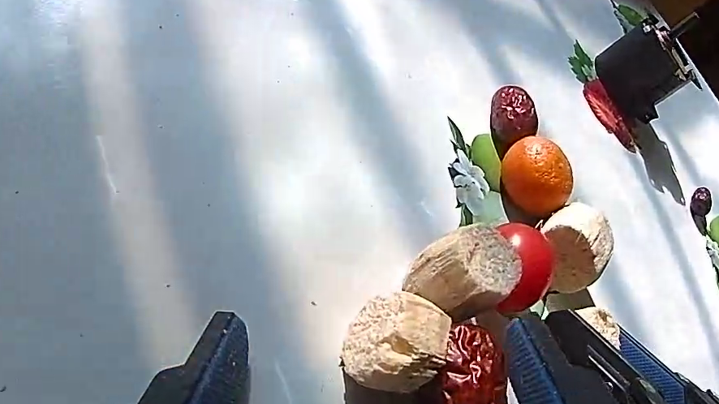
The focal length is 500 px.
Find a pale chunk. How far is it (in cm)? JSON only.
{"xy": [396, 353], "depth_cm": 12.3}
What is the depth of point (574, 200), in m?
0.24
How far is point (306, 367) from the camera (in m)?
0.13
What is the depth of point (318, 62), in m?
0.19
